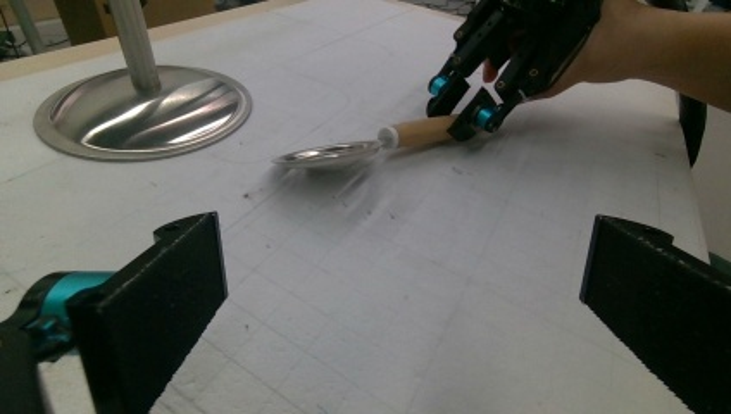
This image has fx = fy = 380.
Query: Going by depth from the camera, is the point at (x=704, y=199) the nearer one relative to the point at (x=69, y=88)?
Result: no
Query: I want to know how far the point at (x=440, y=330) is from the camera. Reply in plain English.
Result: 0.174 meters from the camera.
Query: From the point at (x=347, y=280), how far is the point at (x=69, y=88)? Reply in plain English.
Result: Approximately 0.275 meters.
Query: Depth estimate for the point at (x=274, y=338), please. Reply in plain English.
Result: That's 0.161 meters.
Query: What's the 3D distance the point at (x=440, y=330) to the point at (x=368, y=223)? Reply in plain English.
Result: That's roughly 0.075 meters.
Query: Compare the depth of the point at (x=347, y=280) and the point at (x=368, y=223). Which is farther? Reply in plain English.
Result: The point at (x=368, y=223), it's more distant.
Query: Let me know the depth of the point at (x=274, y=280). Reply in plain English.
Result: Around 0.184 meters.
